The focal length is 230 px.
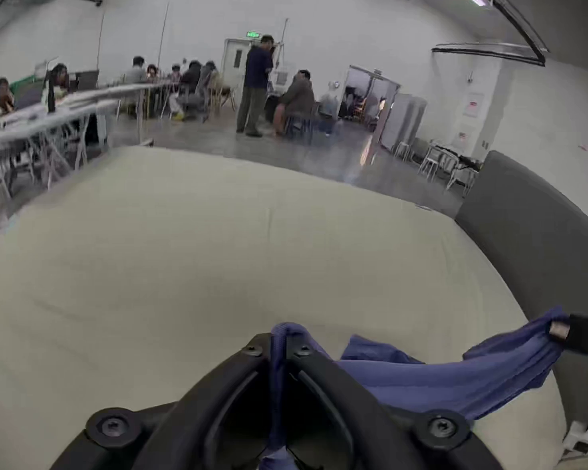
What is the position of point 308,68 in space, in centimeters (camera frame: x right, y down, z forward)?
(48.4, -460.6, 522.0)

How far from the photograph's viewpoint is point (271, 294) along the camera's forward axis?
452 millimetres

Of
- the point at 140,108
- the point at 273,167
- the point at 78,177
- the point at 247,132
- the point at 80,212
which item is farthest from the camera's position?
the point at 247,132

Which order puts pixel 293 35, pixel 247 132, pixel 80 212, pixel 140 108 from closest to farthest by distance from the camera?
pixel 80 212 → pixel 140 108 → pixel 247 132 → pixel 293 35

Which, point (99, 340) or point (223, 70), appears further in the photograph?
point (223, 70)

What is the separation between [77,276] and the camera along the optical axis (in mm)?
320

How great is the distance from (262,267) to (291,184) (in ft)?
1.67

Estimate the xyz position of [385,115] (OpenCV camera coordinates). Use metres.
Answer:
(2.914, -3.690, 6.138)

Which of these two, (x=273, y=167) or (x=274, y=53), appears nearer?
(x=273, y=167)

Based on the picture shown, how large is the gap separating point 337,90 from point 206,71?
3.92m

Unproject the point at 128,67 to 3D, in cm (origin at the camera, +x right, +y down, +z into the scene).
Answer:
(-490.8, -519.2, 439.0)

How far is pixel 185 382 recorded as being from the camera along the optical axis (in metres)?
0.27

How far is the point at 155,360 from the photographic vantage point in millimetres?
273

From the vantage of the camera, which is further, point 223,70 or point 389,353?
point 223,70

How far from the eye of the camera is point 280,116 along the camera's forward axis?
339.0 centimetres

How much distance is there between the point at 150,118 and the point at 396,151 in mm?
6049

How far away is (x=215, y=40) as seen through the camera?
4.48 metres

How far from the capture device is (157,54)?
4.38 meters

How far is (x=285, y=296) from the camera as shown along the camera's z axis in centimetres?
45.9

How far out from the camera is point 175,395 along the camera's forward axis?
0.24m

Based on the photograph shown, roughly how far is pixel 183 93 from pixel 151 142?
1.93 meters

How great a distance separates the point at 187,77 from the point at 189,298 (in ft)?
14.46

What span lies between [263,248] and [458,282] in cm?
68.7
